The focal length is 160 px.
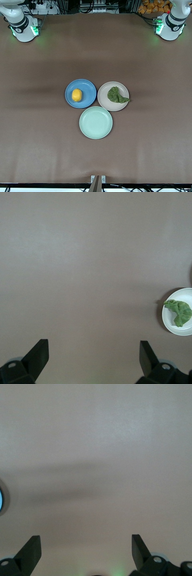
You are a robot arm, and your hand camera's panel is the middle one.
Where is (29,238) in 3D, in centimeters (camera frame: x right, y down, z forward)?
(-24.8, -18.2, 58.8)

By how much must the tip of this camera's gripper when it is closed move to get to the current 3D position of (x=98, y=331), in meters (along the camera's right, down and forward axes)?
(0.011, 0.115, 0.475)

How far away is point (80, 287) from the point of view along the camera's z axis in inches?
24.09

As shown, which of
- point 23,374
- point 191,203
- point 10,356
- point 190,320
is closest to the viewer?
point 23,374

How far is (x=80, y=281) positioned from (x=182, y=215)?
46.0 centimetres

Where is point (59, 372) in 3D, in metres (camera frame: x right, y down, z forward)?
(-0.156, 0.364, 0.671)

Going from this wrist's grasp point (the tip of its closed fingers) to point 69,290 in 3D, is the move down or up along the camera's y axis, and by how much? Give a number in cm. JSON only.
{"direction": "up", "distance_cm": 5.2}

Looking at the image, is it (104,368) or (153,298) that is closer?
(153,298)

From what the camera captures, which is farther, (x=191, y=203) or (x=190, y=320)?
(x=190, y=320)

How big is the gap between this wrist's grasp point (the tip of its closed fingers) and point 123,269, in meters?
0.469

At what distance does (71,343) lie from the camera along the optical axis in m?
0.649

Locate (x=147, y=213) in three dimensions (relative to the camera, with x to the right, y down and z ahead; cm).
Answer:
(19.3, -27.7, 56.6)

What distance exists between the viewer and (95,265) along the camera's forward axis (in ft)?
1.963

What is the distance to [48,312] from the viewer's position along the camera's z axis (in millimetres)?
630

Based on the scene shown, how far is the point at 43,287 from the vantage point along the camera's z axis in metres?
0.615

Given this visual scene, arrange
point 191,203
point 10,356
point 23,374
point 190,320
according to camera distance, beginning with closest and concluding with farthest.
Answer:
point 23,374
point 191,203
point 190,320
point 10,356

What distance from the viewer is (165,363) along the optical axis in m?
0.107

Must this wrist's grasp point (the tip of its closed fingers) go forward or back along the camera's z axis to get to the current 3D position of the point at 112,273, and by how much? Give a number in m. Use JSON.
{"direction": "forward", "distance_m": 0.438}

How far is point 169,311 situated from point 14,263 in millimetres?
633

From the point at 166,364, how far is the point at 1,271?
26.00 inches

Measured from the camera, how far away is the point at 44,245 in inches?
23.27

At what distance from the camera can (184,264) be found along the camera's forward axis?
1.942 feet

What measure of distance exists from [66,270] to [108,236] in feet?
0.668

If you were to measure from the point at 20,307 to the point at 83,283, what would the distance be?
0.888ft

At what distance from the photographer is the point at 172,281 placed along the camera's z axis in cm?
60.3

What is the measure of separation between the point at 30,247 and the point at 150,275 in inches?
18.57

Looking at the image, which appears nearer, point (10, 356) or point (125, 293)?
point (125, 293)
